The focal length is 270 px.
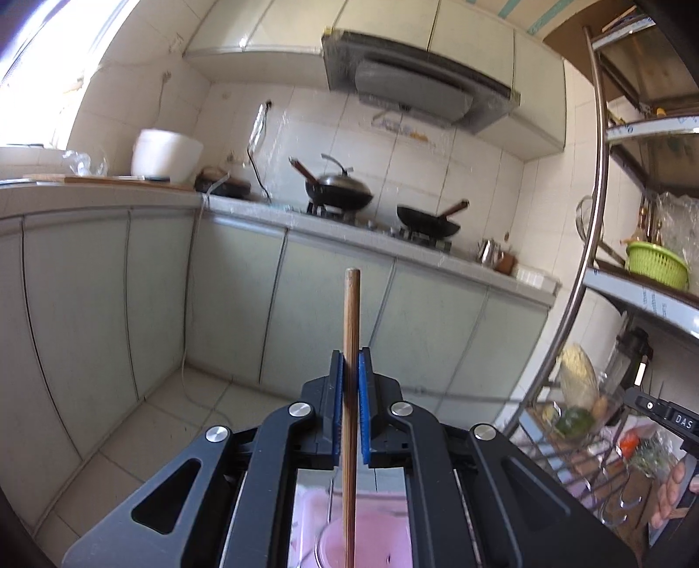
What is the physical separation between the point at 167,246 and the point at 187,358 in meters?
0.546

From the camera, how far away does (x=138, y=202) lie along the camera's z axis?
52.5cm

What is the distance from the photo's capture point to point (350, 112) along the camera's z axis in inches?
50.04

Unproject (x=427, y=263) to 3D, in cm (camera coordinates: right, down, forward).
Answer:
(26.9, -8.8, 90.8)

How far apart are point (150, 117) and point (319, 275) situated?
1194mm

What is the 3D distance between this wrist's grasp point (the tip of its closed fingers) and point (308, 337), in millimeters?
886

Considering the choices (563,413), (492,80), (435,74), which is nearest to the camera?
(563,413)

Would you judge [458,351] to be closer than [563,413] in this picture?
No

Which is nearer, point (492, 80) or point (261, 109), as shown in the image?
point (492, 80)

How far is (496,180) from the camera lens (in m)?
1.351

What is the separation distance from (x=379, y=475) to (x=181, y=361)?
944 mm

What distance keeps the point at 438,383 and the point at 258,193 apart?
132.0 cm

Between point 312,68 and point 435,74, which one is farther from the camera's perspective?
point 312,68

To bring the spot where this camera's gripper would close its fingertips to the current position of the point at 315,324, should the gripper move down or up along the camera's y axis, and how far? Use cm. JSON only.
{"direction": "down", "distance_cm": 9.7}

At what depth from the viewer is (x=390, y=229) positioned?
141.4 cm

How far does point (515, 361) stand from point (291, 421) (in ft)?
4.109

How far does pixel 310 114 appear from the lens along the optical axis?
4.174ft

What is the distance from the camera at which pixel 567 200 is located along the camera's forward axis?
0.920m

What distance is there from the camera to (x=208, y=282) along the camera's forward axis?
36.74 inches

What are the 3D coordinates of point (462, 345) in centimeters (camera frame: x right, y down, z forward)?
(45.0, 22.8, 99.7)

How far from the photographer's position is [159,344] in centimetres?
80.7

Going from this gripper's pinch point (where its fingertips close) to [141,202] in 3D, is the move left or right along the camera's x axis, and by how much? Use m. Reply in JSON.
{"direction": "left", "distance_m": 0.564}

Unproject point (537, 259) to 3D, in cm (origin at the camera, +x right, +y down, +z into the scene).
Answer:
(94.8, -14.8, 112.6)

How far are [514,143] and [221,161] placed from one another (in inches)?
66.57

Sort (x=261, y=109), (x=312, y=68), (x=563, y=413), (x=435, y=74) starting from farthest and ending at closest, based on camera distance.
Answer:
(x=261, y=109) → (x=312, y=68) → (x=435, y=74) → (x=563, y=413)

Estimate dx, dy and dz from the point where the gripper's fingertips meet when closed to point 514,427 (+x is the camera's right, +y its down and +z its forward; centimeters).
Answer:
(44.2, 34.0, 42.3)

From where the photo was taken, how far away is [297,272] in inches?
36.56
